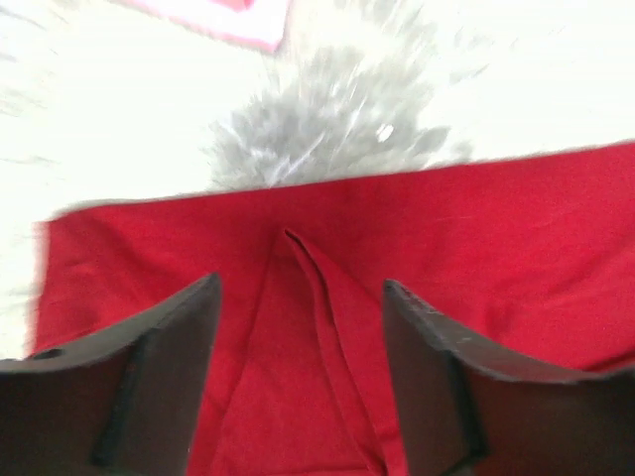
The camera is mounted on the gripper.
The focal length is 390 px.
What distance is the point at (279, 42) from the camera at, in centimeters? Don't use digits.

Nineteen centimetres.

What depth does the camera see the point at (537, 207) at, in centimeters? Don't use digits.

Twenty-four centimetres.

Estimate the camera's range to the point at (178, 381). In centimeters, please. Don't use digits.

Ten centimetres.

I'd like the distance from the camera to the point at (233, 440). In centimeters, please. Don't use digits.

Twenty-four centimetres.

For this image, is the point at (340, 157) less than 40 centimetres away from the camera?

Yes.

How distant is the point at (166, 320) from the point at (178, 381), in centimeters? Don't use digits.

Two centimetres.

